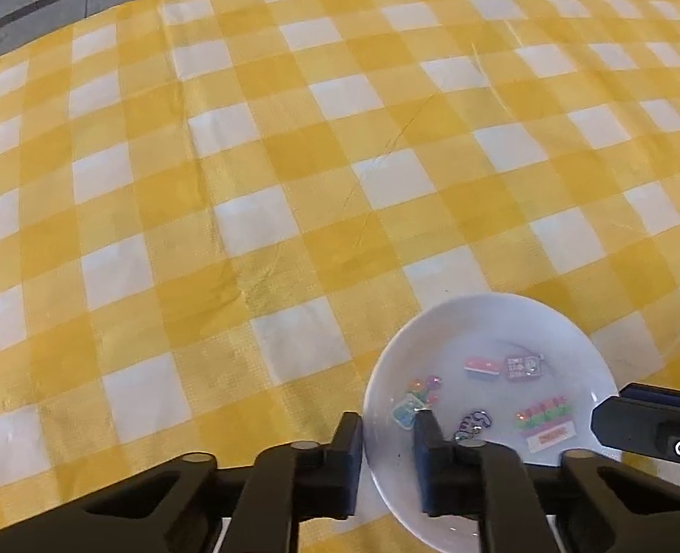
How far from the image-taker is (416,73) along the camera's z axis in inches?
9.81

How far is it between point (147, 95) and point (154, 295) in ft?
0.382

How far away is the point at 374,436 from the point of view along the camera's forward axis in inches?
6.19

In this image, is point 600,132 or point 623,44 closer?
point 600,132

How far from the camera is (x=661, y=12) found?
1.057 feet

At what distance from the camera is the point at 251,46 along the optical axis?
0.832ft

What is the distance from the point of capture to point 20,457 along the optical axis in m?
0.157

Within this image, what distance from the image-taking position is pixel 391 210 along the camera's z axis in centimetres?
21.0

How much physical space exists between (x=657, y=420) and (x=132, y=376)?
194 millimetres

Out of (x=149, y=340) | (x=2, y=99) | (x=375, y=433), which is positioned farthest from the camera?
(x=2, y=99)

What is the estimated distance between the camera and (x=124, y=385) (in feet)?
0.567

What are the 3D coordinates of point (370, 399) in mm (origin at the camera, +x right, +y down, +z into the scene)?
(10, 41, 161)

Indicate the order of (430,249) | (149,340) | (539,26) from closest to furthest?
1. (149,340)
2. (430,249)
3. (539,26)

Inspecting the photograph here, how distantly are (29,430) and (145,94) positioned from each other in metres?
0.173

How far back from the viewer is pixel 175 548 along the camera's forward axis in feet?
0.213

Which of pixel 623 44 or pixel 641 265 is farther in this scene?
pixel 623 44

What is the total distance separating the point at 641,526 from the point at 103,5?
1.261 metres

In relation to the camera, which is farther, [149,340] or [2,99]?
[2,99]

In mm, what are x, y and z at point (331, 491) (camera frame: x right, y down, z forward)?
(-2, 44, 95)

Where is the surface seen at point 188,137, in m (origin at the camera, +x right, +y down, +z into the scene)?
(-0.074, -0.067, 0.224)

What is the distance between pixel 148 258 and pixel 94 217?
38 mm

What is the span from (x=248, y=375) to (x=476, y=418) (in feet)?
0.277

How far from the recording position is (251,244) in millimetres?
200
